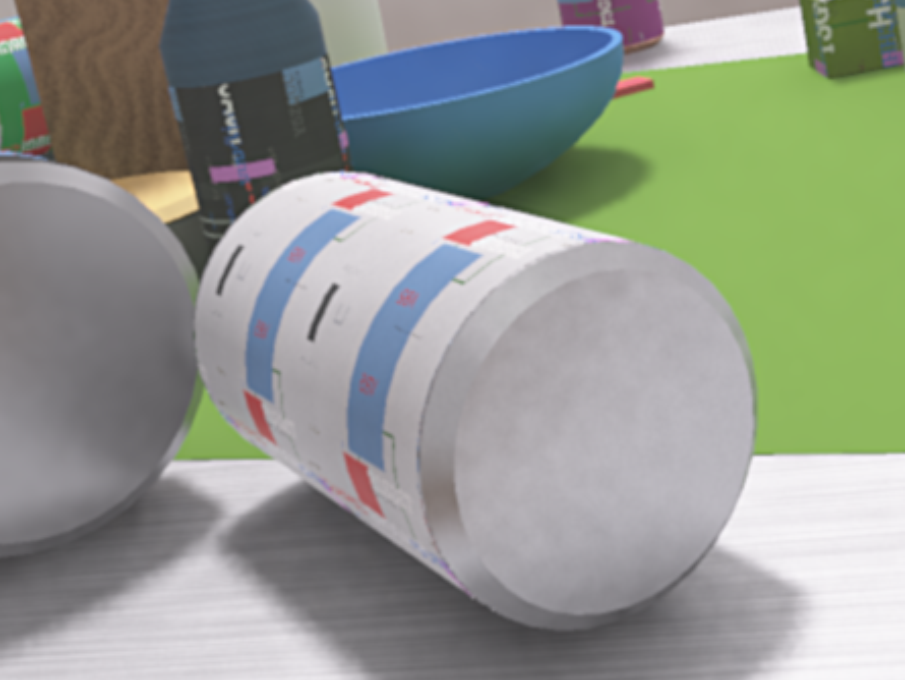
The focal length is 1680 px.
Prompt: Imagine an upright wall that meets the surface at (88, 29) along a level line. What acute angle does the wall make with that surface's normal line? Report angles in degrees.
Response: 90

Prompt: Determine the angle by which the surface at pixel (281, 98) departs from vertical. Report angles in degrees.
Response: 0

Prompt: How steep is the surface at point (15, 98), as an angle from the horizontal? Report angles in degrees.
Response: 89

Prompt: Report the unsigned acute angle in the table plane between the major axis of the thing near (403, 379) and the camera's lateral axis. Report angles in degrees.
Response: 63

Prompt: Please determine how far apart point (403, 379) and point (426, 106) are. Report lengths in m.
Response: 0.287

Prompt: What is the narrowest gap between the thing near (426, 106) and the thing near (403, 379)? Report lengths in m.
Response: 0.166

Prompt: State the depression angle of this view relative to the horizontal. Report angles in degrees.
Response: 17

